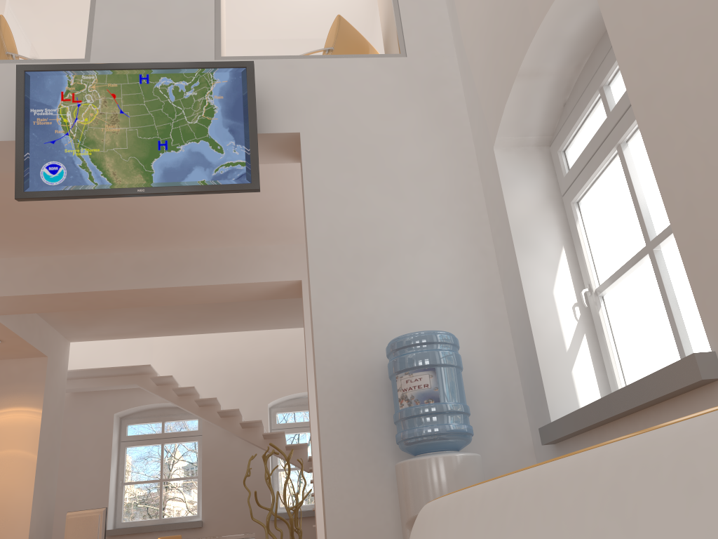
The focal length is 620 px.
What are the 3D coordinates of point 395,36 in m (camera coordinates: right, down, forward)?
(0.26, -1.64, 4.39)

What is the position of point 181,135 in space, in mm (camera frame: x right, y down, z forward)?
(-1062, -802, 3716)

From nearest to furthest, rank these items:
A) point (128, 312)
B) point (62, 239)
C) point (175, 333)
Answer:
point (62, 239) → point (128, 312) → point (175, 333)

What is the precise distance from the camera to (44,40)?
4.13 meters

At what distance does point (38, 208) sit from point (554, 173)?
165 inches

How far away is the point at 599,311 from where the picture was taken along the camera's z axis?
3180 millimetres

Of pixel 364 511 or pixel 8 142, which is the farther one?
pixel 8 142

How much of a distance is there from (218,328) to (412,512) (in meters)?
6.17

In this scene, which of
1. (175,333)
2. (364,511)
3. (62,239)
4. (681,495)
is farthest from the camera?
(175,333)

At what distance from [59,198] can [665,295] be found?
10.6ft

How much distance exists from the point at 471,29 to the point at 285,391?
22.8ft

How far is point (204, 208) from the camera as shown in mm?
5536

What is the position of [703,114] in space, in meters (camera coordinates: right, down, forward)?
(1.01, -0.46, 1.83)

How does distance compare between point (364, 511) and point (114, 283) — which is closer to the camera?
point (364, 511)

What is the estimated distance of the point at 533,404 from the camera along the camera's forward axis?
3.25m

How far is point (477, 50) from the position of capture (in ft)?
12.7

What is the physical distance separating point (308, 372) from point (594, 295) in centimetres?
323

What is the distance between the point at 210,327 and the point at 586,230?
6.16 metres

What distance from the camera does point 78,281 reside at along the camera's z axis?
6.02m

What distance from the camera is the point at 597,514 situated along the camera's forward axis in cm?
54

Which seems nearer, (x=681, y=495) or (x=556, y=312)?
(x=681, y=495)

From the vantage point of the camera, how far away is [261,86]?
13.4ft

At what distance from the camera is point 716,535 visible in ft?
1.26
